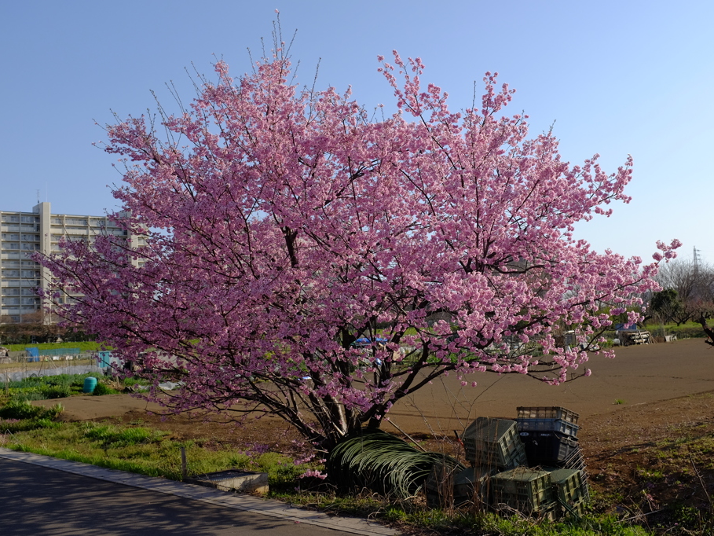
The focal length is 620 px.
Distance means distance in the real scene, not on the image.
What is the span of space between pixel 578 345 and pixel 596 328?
1.53 ft

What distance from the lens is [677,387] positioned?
54.6 feet

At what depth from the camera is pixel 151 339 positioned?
27.2 ft

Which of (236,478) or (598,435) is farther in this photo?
(598,435)

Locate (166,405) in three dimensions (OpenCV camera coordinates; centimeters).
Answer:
(-260, 187, 851)

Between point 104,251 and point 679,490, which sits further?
point 104,251

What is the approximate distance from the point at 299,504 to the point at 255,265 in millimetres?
3005

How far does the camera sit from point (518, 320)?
693 centimetres

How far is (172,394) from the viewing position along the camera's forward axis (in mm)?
8688

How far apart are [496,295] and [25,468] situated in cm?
818

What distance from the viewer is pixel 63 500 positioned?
7.84 m

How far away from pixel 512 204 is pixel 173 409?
535 cm

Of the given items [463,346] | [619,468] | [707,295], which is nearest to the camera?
[463,346]

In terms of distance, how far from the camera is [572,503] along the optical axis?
20.4 ft

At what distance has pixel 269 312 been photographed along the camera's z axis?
777 centimetres

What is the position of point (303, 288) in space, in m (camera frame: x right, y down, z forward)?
(-0.69, 0.26, 8.02)

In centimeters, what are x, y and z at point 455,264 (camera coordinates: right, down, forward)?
(117, -4, 727)

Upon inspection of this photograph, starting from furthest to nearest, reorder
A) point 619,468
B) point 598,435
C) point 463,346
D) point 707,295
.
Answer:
point 707,295
point 598,435
point 619,468
point 463,346

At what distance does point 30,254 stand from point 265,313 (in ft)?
12.2

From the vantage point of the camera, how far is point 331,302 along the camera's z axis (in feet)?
23.9

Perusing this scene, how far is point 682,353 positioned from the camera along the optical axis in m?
28.4

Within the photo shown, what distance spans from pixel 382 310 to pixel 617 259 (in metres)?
3.07

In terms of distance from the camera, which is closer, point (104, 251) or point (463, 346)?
point (463, 346)
